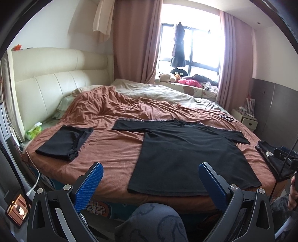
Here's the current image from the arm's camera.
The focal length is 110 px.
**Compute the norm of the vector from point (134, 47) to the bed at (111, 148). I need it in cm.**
155.7 cm.

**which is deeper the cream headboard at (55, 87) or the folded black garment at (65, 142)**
The cream headboard.

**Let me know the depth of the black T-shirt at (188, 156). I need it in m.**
0.485 m.

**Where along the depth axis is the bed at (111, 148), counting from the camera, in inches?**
19.7 in.

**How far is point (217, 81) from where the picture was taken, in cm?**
171.2 cm.

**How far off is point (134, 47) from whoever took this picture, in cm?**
137.0 cm.

